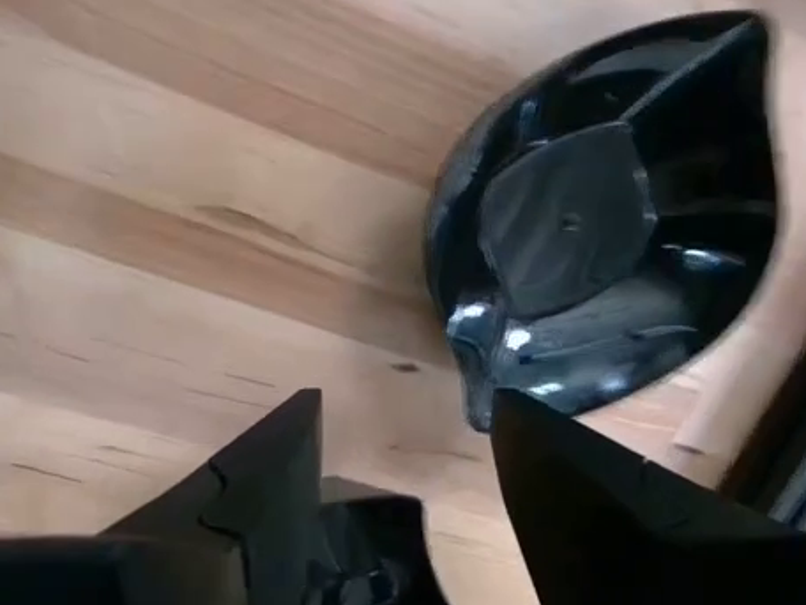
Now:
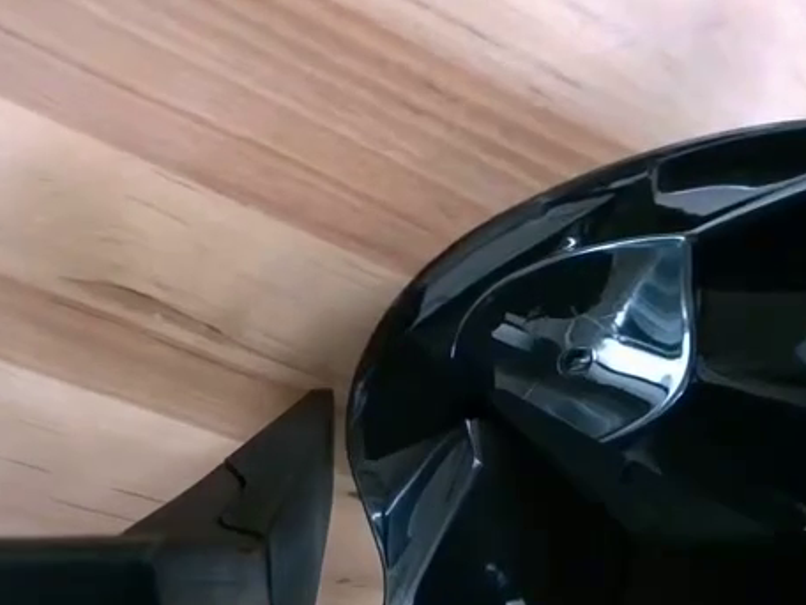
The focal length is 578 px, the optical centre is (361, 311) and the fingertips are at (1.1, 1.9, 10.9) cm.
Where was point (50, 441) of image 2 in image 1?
[181, 336]
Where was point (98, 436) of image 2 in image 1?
[217, 331]
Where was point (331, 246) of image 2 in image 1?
[371, 173]
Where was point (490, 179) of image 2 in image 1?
[468, 117]
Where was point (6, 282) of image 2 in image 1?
[155, 212]
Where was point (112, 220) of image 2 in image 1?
[227, 163]
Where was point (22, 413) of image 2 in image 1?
[161, 314]
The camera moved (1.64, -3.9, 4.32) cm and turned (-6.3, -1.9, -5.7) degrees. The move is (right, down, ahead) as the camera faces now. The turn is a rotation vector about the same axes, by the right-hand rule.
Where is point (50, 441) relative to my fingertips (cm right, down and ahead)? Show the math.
In image 1: (181, 336)
Lens distortion: small
With the camera's turn undone = (181, 336) rotated by (6.3, 1.9, 5.7) degrees = (203, 256)
Disparity in y = 256 - 441 = -185 px
Pixels from centre = 256 - 311 = -55 px
Depth = (focal length × move down - pixels from centre × move ahead) / disparity = (578 × (-3.9) - (-55) × 4.32) / (-185) = (-2254.2 - (-237.6)) / (-185) = -2016.6 / (-185) = 10.9 cm
Right of the camera = (x - centre x) × depth / focal length = (50 - 361) × 10.9 / 578 = -5.9 cm
Down from the camera = (y - centre y) × depth / focal length = (441 - 311) × 10.9 / 578 = 2.5 cm
Offset = (right, down, depth) - fingertips = (-5.9, 2.5, 10.9) - (1.1, 1.9, 10.9) = (-7.0, 0.6, 0.0) cm
Between the fingers? no
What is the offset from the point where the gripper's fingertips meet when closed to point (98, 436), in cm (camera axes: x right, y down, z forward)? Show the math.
In image 1: (217, 331)
Lens distortion: small
With the camera's turn undone = (217, 331) rotated by (6.3, 1.9, 5.7) degrees = (239, 254)
Disparity in y = 254 - 436 = -182 px
Pixels from centre = 254 - 311 = -57 px
Depth = (focal length × move down - pixels from centre × move ahead) / disparity = (578 × (-3.9) - (-57) × 4.32) / (-182) = (-2254.2 - (-246.24)) / (-182) = -2007.96 / (-182) = 11.0 cm
Right of the camera = (x - centre x) × depth / focal length = (98 - 361) × 11.0 / 578 = -5.0 cm
Down from the camera = (y - centre y) × depth / focal length = (436 - 311) × 11.0 / 578 = 2.4 cm
Offset = (right, down, depth) - fingertips = (-5.0, 2.4, 11.0) - (1.1, 1.9, 10.9) = (-6.1, 0.5, 0.1) cm
Between the fingers? no
